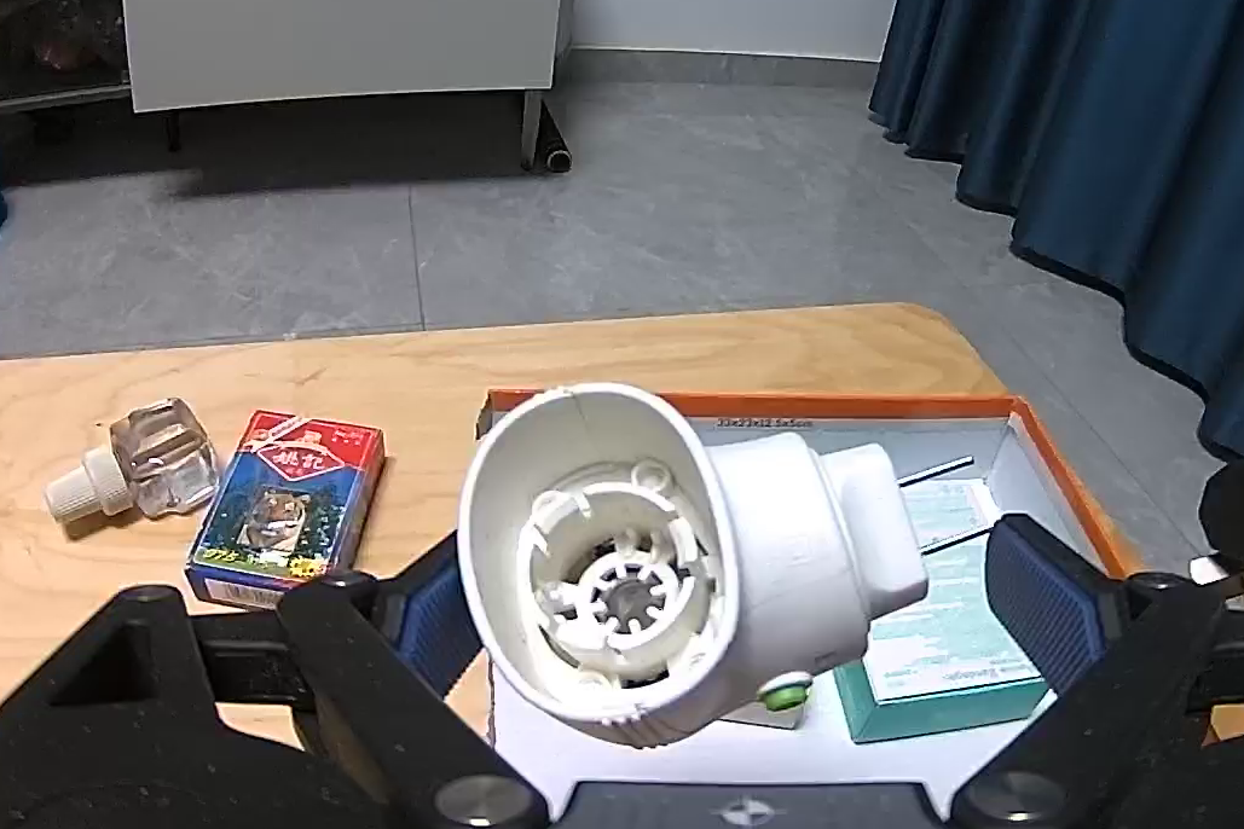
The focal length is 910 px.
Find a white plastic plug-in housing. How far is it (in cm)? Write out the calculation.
Location: (652, 583)
Edges: (617, 384), (749, 702)
Size in pixels = sqrt((749 - 617)^2 + (702 - 384)^2) = 344 px
Real size ≈ 4.9 cm
Distance = focal length * real size / size in pixels = 910 * 4.9 / 344 = 13.0 cm
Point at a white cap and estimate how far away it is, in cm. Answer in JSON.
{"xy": [94, 483], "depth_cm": 27.4}
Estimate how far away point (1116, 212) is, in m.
1.313
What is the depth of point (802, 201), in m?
1.465
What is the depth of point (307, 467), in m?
0.315
